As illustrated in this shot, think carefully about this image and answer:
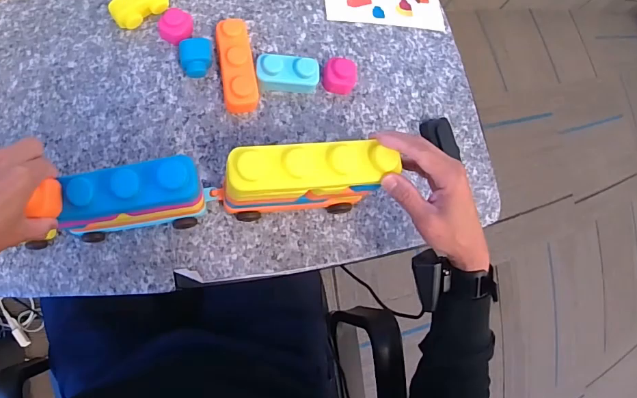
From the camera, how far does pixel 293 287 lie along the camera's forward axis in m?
0.732

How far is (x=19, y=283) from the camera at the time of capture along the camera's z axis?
461mm

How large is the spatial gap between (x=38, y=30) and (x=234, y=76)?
13.13 inches

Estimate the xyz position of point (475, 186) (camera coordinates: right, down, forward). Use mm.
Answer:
(251, -11, 634)

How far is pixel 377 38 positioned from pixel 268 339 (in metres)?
0.486

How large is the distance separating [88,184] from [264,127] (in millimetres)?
275

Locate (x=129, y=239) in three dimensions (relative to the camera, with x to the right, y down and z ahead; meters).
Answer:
(-0.241, 0.057, 0.507)

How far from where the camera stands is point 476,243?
427 millimetres

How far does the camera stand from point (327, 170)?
16.12 inches

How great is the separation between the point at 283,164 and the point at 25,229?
24.5cm

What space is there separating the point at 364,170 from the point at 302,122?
0.634 ft

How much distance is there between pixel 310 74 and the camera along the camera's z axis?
0.555 metres

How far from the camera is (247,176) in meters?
0.389

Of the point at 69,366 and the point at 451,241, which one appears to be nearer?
the point at 451,241

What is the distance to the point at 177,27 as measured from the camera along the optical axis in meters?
0.526

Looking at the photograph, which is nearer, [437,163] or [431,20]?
[437,163]

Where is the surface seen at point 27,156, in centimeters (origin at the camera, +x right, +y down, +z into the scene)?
(-24.3, -3.0, 29.2)

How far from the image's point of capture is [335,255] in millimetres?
569

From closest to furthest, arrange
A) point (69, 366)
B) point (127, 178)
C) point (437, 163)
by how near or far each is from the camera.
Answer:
point (127, 178) → point (437, 163) → point (69, 366)

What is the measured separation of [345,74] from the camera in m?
0.574

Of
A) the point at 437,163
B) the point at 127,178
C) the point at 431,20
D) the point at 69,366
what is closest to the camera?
the point at 127,178

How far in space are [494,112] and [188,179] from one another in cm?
151.5

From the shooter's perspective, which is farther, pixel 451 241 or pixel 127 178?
pixel 451 241
